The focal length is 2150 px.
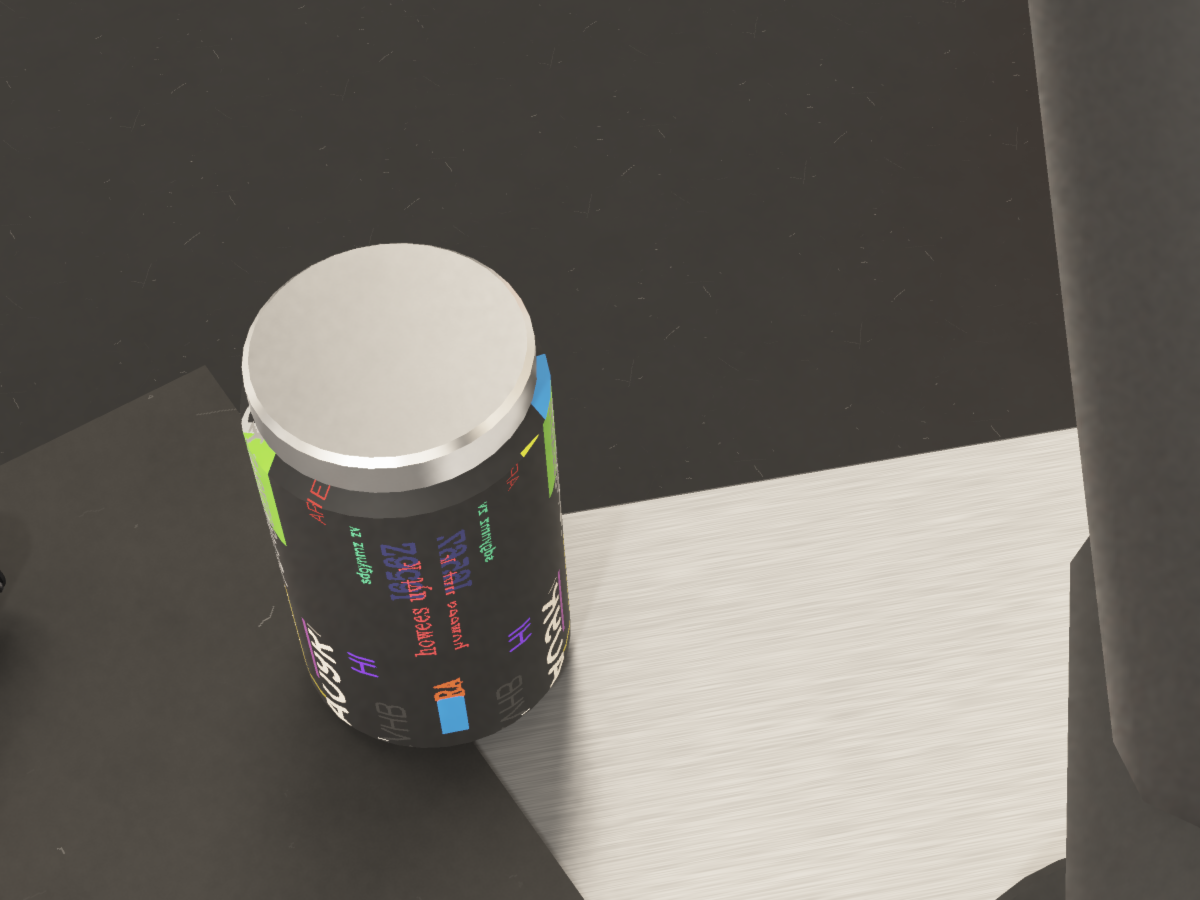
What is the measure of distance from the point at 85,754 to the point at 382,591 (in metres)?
0.144

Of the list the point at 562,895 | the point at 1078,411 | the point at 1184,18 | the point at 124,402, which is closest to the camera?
the point at 1184,18

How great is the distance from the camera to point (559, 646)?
27.21 inches

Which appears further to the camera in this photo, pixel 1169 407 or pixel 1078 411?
pixel 1078 411

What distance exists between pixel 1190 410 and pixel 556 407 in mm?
1661

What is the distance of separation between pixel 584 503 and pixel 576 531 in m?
1.163

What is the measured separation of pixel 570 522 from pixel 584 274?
134.0cm

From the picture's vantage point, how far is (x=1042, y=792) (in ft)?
2.221

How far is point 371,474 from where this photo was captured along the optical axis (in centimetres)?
57.6

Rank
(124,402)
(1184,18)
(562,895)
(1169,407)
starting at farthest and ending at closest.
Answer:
(124,402)
(562,895)
(1169,407)
(1184,18)

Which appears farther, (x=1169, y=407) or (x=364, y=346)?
(x=364, y=346)

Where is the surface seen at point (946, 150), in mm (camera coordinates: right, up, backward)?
(347, 300, -2157)

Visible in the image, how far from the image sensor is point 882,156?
84.83 inches

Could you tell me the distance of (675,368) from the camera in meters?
1.997

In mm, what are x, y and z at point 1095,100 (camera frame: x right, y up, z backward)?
(66, 46, -285)

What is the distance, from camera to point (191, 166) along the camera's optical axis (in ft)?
7.150

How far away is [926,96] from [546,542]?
1.649m

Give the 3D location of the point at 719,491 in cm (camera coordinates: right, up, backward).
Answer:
(4.2, -1.4, -75.2)

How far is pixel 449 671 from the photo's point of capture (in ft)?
2.135

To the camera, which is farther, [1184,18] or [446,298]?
[446,298]

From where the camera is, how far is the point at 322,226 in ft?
6.964

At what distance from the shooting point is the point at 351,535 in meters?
0.594

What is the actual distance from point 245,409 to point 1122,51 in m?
0.376
